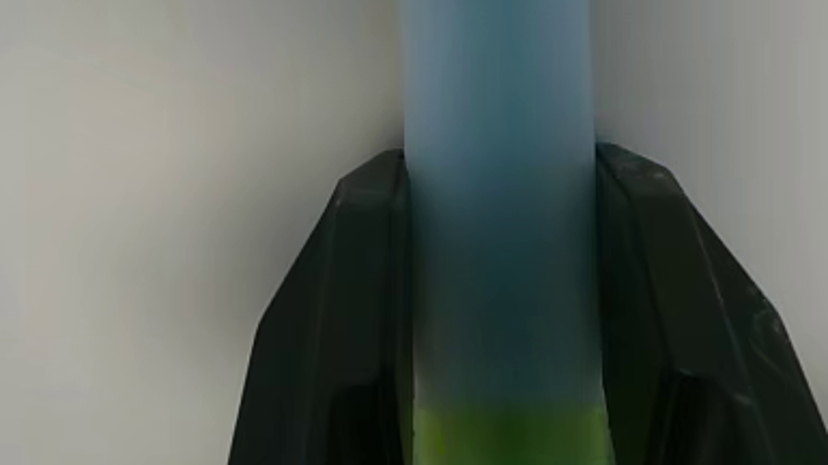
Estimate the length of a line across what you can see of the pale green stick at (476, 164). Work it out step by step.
Physical size ~ 2.4 cm
Endpoints: (407, 168), (592, 159)
Size in pixels = sqrt((592 - 407)**2 + (168 - 159)**2) = 185 px
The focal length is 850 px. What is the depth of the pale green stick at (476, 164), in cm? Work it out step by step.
Distance from the camera = focal length * physical size / size in pixels = 850 * 2.4 / 185 = 11.0 cm
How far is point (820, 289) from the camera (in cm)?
12.3
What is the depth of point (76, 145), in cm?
13.5
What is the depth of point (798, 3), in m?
0.124
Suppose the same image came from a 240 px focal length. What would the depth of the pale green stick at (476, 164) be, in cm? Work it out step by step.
Distance from the camera = focal length * physical size / size in pixels = 240 * 2.4 / 185 = 3.1 cm
